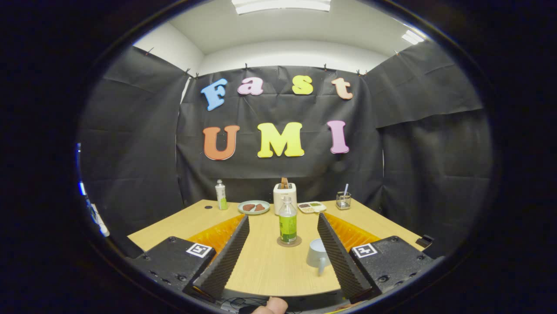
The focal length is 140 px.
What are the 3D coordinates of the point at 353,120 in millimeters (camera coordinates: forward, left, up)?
(1027, -591, 377)

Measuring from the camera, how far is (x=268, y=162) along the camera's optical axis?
1.025m

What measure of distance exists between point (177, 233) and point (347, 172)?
1184 millimetres

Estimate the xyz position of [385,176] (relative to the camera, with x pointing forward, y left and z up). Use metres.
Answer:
(0.967, -0.891, -0.164)

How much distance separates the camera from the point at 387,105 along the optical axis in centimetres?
83.4

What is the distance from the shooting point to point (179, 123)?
0.973m

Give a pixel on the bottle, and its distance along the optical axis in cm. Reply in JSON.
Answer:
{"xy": [287, 221], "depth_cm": 43.0}

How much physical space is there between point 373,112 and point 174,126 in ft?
5.933

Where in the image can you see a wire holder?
(343, 200)

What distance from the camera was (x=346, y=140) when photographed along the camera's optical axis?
1035 mm

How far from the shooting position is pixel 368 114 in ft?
3.376

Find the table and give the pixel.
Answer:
(265, 266)

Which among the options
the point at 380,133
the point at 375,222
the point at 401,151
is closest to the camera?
the point at 375,222

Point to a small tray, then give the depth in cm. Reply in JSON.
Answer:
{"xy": [312, 207], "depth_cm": 78.9}

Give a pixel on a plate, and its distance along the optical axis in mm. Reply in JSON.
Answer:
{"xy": [253, 207], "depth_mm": 845}

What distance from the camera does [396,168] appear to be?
33.18 inches

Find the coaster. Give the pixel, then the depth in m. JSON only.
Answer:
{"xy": [289, 242], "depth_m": 0.433}

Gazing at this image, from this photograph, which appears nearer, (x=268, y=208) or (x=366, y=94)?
(x=268, y=208)

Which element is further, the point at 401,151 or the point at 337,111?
the point at 337,111

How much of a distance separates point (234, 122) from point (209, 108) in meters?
0.320

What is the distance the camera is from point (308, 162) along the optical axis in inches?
40.31

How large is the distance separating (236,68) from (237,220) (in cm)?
153.8

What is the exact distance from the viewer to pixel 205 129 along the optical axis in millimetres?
1033
